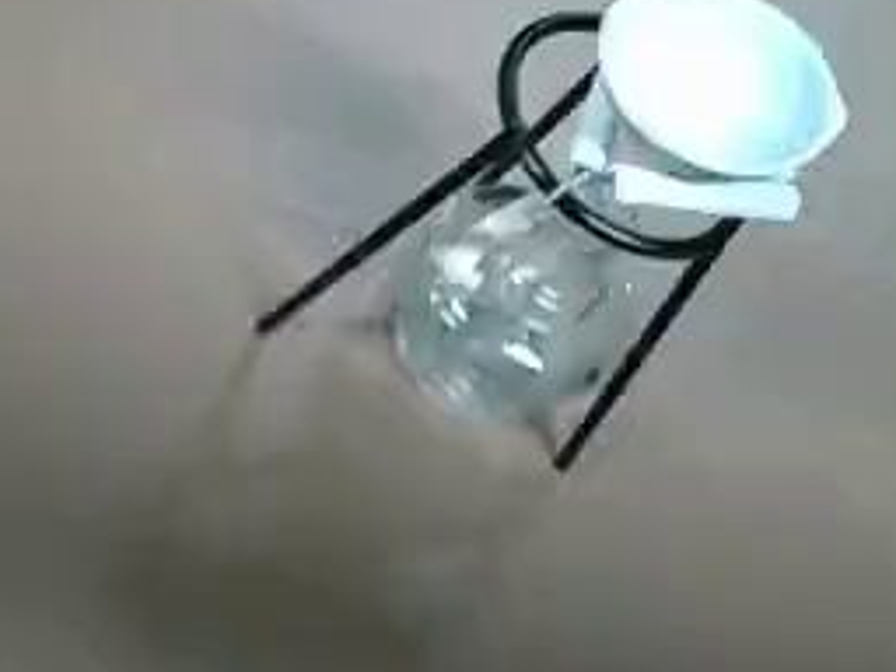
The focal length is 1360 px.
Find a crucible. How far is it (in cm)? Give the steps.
Pixel: (722, 75)
Edge pixels: (613, 0), (817, 153)
Size in pixels = sqrt((817 - 613)**2 + (153 - 0)**2) = 255 px
Real size ~ 6.6 cm
Distance = focal length * real size / size in pixels = 1360 * 6.6 / 255 = 35.2 cm
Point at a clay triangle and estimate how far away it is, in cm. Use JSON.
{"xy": [701, 194], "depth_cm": 36.1}
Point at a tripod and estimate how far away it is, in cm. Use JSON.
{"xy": [645, 344], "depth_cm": 41.9}
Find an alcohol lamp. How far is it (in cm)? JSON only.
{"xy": [509, 309], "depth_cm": 45.7}
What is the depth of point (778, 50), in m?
0.36
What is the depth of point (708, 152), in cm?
34.8
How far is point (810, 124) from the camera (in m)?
0.35
